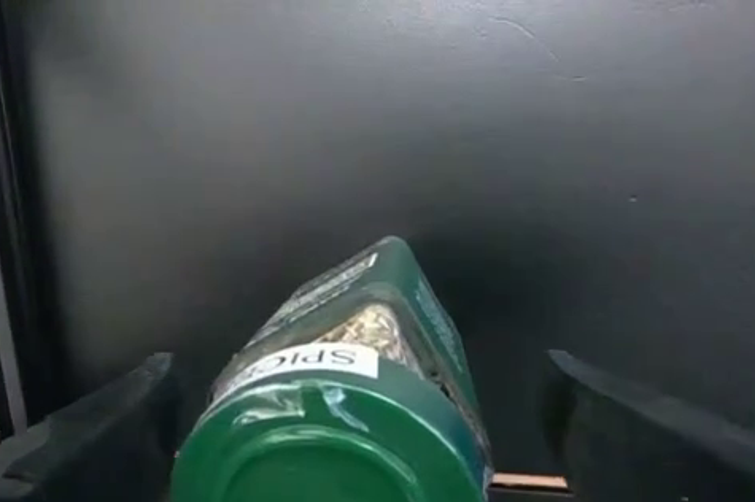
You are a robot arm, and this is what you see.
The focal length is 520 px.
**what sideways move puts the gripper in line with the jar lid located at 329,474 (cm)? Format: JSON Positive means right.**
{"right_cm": -0.8}

